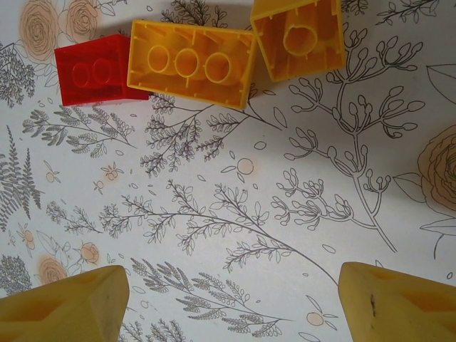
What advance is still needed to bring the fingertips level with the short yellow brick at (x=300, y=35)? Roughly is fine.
~5 cm

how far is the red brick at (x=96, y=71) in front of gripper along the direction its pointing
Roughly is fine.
~9 cm

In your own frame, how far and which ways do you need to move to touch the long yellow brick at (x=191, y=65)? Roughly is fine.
Left: 2 cm, up: 6 cm and forward: 7 cm

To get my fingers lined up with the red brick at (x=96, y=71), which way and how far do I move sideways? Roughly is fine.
Left: 7 cm

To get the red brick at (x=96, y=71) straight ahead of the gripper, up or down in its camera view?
Up

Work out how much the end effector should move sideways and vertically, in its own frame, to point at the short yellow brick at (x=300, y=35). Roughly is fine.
Right: 3 cm and up: 7 cm

